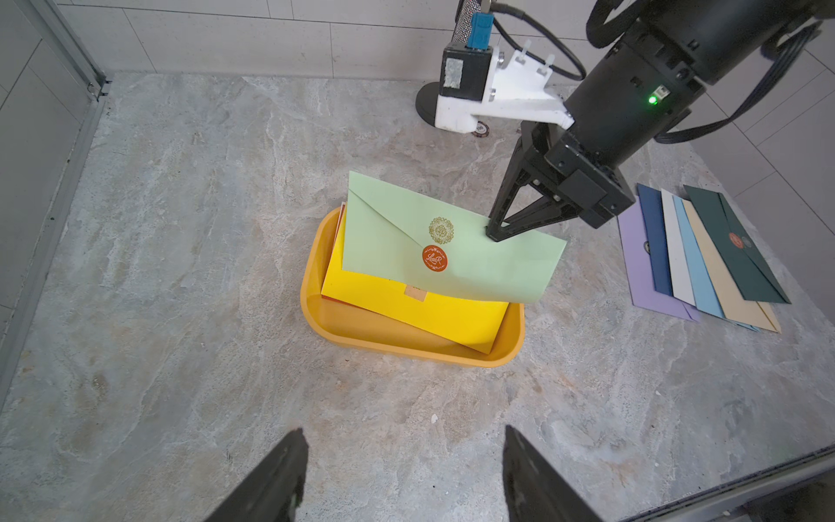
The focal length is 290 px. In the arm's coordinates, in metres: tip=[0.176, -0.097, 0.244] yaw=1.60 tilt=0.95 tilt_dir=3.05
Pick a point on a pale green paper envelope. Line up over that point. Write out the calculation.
Pale green paper envelope: at (474, 271)
Spot straight below the gripper: (371, 434)
Error right in the image ≈ 0.094 m
Error up in the image ≈ 0.138 m
Image right, in the arm's axes = (cos(yaw), sin(yaw)) = (cos(1.60), sin(1.60)) = (-0.029, 1.000)
Image up, in the arm's axes = (-sin(yaw), cos(yaw)) = (-1.000, -0.029)
Move = error right * image right + error up * image up = 0.094 * (-0.029, 1.000) + 0.138 * (-1.000, -0.029) = (-0.141, 0.090) m
Goal = tip + move = (0.176, -0.097) + (-0.141, 0.090) = (0.035, -0.007) m
Length of the move = sqrt((-0.141)^2 + 0.090^2) = 0.167 m
Lined up before the move (within 0.02 m)? 0.167 >= 0.02, so no
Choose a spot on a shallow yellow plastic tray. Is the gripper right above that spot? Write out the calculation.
Shallow yellow plastic tray: at (407, 348)
Spot straight below the gripper: (371, 434)
Error right in the image ≈ 0.033 m
Error up in the image ≈ 0.076 m
Image right, in the arm's axes = (cos(yaw), sin(yaw)) = (cos(1.60), sin(1.60)) = (-0.029, 1.000)
Image up, in the arm's axes = (-sin(yaw), cos(yaw)) = (-1.000, -0.029)
Move = error right * image right + error up * image up = 0.033 * (-0.029, 1.000) + 0.076 * (-1.000, -0.029) = (-0.077, 0.031) m
Goal = tip + move = (0.176, -0.097) + (-0.077, 0.031) = (0.099, -0.066) m
Length of the move = sqrt((-0.077)^2 + 0.031^2) = 0.083 m
Lined up (within 0.02 m)? 0.083 >= 0.02, so no
